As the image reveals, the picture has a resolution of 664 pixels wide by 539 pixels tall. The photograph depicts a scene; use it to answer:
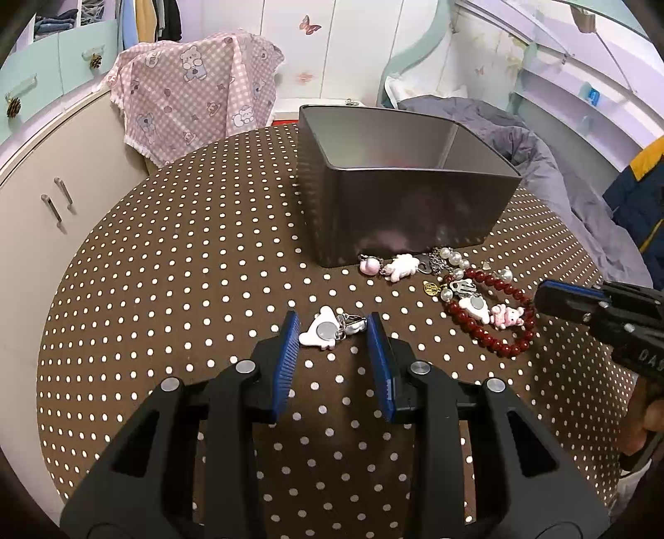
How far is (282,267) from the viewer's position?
14.9 cm

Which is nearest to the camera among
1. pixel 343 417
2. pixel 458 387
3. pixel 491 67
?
pixel 458 387

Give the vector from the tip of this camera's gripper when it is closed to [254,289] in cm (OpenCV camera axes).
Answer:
(-4.3, -1.6, 0.7)

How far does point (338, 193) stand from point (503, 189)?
0.115 m

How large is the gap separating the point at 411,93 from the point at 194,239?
1.573 metres

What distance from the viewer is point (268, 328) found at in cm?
12.4

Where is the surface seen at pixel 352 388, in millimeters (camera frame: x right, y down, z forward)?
(9, 62, 109)

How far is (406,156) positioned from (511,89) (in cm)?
214.7

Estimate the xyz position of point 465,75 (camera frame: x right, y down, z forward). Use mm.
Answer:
(923, -1270, 1281)

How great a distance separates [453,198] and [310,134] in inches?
3.45

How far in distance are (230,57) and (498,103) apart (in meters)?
1.934

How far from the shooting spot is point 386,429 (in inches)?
3.77

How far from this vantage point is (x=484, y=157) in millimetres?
169

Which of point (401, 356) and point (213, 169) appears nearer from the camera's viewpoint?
point (401, 356)

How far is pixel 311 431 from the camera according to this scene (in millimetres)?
93

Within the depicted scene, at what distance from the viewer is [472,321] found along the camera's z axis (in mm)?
132

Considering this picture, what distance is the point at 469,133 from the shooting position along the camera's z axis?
0.587 ft

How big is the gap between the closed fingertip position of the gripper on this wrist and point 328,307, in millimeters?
9

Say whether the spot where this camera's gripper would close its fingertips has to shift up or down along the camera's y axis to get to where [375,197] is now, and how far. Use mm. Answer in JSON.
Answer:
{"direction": "up", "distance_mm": 63}

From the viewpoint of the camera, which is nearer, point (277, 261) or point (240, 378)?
point (240, 378)

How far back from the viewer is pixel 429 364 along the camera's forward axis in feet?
0.252

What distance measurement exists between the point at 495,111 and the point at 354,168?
5.418 ft

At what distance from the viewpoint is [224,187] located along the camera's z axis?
0.194 m

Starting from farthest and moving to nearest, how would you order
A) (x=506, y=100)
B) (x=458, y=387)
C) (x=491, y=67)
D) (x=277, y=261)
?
(x=506, y=100), (x=491, y=67), (x=277, y=261), (x=458, y=387)

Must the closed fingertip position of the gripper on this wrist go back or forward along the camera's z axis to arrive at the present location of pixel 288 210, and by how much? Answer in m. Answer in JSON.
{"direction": "forward", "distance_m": 0.052}

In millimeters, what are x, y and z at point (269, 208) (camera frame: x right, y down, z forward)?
(-47, -35, 182)

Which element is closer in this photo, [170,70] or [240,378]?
[240,378]
